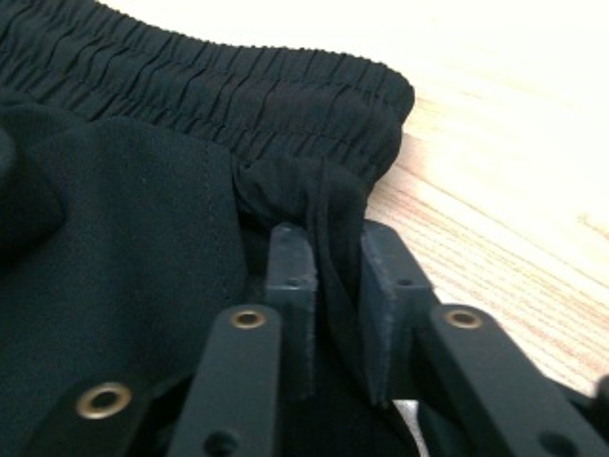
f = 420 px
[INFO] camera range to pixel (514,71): 146 mm
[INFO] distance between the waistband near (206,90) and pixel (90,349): 80 mm
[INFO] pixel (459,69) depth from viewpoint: 148 mm
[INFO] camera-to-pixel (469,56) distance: 150 mm
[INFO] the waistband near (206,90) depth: 125 mm
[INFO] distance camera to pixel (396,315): 71 mm
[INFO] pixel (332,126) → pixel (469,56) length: 75 mm
